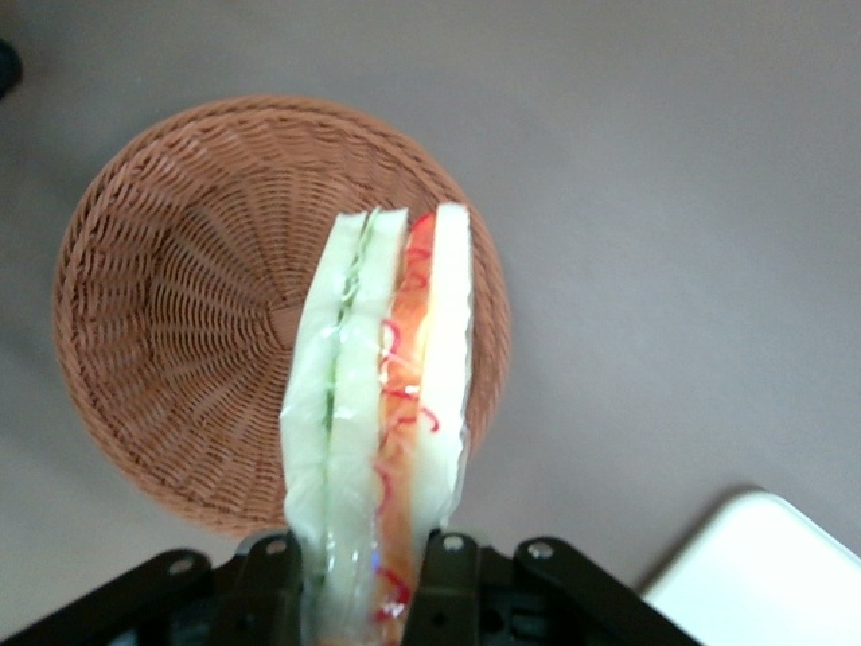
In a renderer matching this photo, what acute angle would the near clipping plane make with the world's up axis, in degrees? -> 82
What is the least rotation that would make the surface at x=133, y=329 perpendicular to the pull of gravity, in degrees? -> 62
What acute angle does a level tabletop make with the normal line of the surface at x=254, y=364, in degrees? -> 89
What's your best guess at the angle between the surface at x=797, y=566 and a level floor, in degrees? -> 0
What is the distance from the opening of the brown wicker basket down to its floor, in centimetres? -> 4.4
